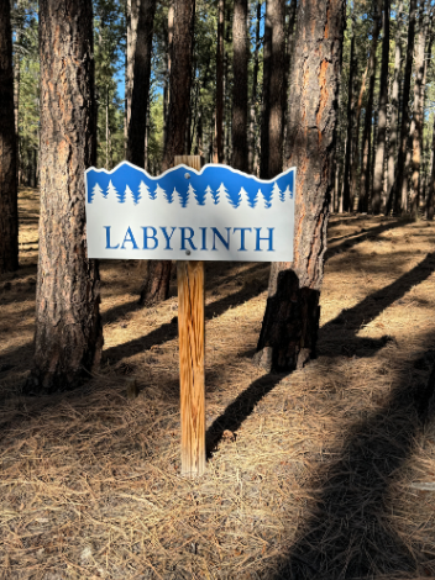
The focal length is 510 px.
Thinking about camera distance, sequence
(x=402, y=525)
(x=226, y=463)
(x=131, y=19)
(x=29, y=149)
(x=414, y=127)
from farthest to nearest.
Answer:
(x=29, y=149) > (x=414, y=127) > (x=131, y=19) > (x=226, y=463) > (x=402, y=525)

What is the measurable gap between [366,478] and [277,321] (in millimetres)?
1468

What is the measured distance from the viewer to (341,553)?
93.6 inches

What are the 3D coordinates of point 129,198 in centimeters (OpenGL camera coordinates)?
(-46, 48, -267)

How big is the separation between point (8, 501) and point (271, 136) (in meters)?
9.14

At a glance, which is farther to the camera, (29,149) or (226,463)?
(29,149)

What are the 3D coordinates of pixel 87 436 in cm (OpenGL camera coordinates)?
(-83, -93, -323)

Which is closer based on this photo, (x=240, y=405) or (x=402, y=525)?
(x=402, y=525)

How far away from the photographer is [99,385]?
3.83m

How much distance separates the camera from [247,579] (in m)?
2.28

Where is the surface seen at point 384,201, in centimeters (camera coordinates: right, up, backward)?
(613, 323, -1908)

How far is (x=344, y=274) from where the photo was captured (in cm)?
732

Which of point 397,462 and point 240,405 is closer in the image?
point 397,462

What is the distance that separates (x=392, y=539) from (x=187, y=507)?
3.33ft

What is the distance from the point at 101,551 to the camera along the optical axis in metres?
2.42

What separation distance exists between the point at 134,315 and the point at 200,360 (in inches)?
124

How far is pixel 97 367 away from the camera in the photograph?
160 inches

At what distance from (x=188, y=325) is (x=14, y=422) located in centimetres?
154

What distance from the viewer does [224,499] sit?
8.90ft

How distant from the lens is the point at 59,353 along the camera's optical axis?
384cm

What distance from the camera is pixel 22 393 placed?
380 cm

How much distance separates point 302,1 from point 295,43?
1.00 feet

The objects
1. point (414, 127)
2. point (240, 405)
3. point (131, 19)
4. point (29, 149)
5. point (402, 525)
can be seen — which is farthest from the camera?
point (29, 149)
